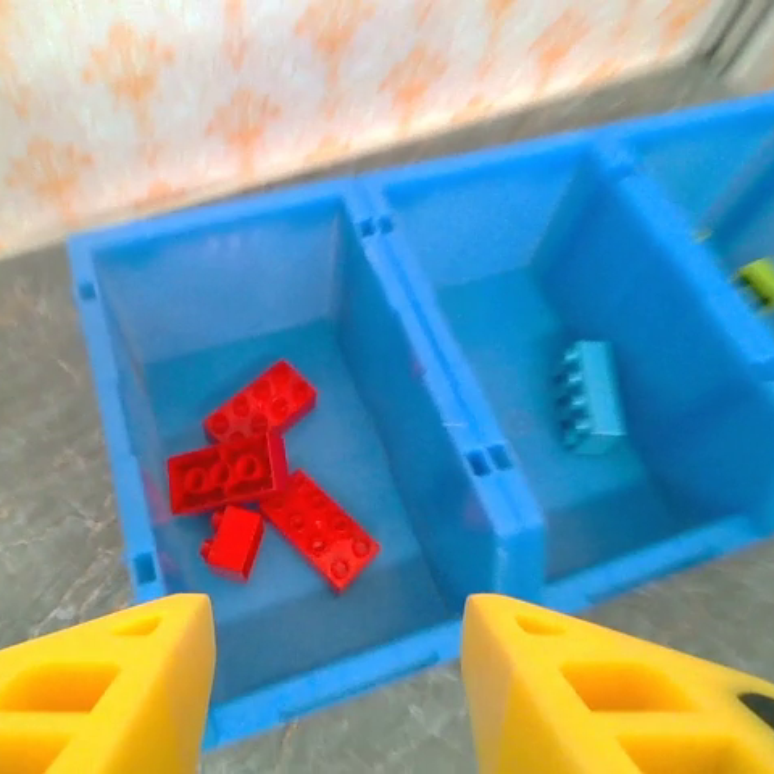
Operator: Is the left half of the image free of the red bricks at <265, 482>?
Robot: No.
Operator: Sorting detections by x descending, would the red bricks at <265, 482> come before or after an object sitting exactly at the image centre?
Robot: After.
